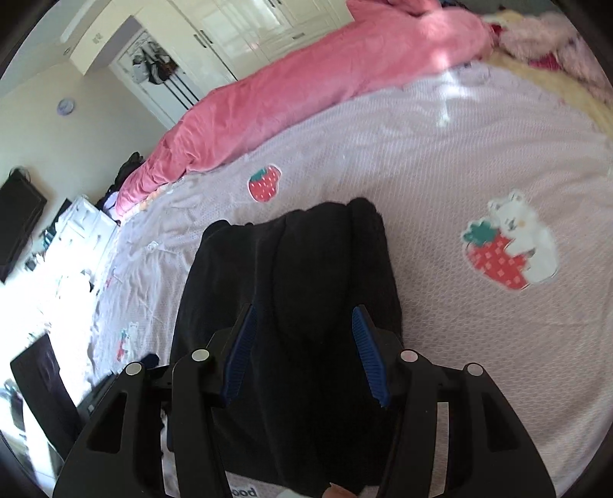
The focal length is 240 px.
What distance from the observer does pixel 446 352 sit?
13.1 centimetres

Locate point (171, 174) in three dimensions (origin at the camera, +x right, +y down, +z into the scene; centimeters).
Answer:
(-40.8, -24.0, 61.4)

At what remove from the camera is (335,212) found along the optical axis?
0.17 m

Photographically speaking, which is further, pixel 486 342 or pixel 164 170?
pixel 164 170

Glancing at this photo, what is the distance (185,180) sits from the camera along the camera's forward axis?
21.09 inches

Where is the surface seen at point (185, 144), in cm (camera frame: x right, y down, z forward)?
(-32.9, -29.5, 54.1)

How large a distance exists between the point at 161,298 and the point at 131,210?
2.402ft

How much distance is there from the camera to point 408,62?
0.29m

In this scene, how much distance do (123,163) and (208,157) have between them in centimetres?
247.8

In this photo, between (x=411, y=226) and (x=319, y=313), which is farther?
(x=411, y=226)

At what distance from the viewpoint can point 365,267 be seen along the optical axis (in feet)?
0.51

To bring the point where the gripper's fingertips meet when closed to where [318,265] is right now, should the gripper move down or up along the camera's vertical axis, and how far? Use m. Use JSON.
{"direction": "up", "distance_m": 0.028}

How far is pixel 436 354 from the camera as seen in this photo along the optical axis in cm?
13.3

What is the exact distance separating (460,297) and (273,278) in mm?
140

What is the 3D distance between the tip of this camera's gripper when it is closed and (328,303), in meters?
0.02

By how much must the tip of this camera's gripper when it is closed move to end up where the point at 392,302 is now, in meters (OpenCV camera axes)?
(0.057, -0.003, 0.017)

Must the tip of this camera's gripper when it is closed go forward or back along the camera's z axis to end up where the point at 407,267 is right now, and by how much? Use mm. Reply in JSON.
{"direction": "forward", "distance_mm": 52}

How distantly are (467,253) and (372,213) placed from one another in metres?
0.09

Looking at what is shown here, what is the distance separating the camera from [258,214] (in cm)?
32.2

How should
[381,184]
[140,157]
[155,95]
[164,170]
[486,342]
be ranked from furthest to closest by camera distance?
[155,95] > [140,157] > [164,170] > [381,184] > [486,342]

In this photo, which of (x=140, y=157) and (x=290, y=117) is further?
(x=140, y=157)

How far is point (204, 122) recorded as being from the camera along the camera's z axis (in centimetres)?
46.4

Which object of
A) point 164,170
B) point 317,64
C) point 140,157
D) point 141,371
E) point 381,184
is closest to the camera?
point 141,371

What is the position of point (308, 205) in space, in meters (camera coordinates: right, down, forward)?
(0.005, -0.056, 0.280)

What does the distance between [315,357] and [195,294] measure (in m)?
0.14

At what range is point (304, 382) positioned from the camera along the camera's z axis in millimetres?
121

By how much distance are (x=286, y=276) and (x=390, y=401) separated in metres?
0.11
